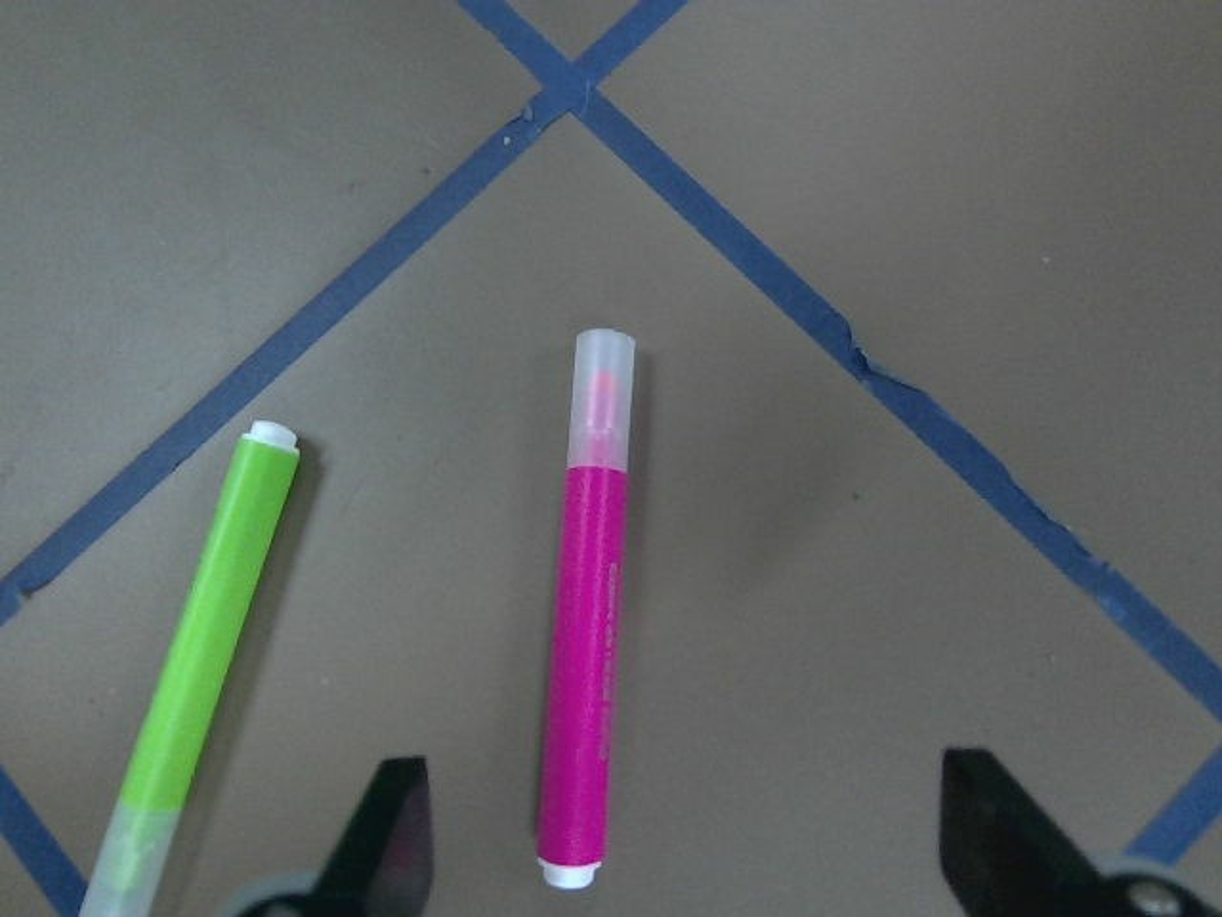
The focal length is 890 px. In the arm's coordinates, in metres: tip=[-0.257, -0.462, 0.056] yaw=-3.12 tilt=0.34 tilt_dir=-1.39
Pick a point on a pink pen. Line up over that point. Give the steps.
Pink pen: at (596, 478)
Where the gripper would land: (680, 751)
Offset right in the picture ≈ -0.018 m
Offset up in the picture ≈ 0.065 m
Picture right, in the arm's axes = (cos(yaw), sin(yaw)) = (cos(-3.12), sin(-3.12)) = (-1.000, -0.022)
Picture up, in the arm's axes = (-sin(yaw), cos(yaw)) = (0.022, -1.000)
Move = offset right · picture right + offset up · picture up = -0.018 · (-1.000, -0.022) + 0.065 · (0.022, -1.000) = (0.019, -0.065) m
New position = tip + move = (-0.257, -0.462) + (0.019, -0.065) = (-0.238, -0.527) m
Length of the move = √(0.019² + (-0.065)²) = 0.068 m
Lined up already (within 0.02 m)? 0.068 ≥ 0.02, so no
